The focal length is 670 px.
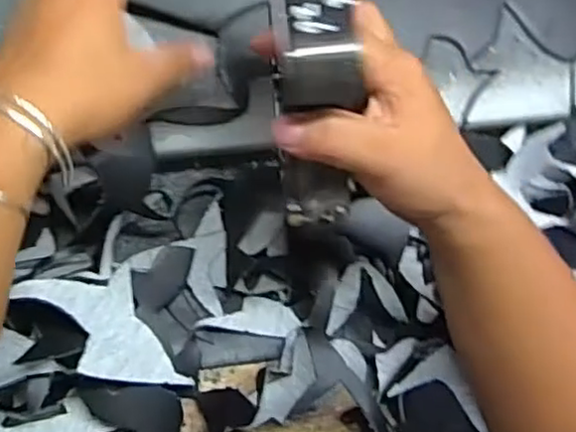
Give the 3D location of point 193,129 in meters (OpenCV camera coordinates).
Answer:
(-0.061, -0.054, 0.427)

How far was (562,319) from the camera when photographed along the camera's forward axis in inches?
14.63

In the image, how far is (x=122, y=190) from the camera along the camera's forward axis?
41.0cm

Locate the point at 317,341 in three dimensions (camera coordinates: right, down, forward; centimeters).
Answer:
(1.8, 7.8, 41.1)

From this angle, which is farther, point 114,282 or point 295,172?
point 114,282

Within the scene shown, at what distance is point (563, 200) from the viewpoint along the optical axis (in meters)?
0.493

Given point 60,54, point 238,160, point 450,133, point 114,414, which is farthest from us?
point 238,160

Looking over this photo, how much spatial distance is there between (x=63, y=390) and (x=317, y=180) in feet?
0.652

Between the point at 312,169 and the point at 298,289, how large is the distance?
135mm

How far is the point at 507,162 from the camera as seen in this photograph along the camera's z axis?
50.1cm

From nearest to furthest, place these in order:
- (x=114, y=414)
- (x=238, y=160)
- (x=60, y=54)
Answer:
1. (x=60, y=54)
2. (x=114, y=414)
3. (x=238, y=160)

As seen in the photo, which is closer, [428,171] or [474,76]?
[428,171]

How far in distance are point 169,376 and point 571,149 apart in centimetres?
33.4

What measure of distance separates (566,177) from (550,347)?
6.67 inches

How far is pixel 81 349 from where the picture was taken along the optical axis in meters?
0.380

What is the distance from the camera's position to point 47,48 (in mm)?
322

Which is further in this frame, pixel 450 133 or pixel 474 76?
pixel 474 76

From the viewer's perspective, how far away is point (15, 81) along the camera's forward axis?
12.26 inches

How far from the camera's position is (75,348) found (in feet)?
1.239

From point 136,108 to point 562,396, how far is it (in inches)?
10.89

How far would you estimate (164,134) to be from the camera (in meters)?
0.419

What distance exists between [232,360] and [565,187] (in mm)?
262

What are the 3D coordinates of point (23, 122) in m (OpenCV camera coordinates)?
(-0.122, -0.043, 0.300)
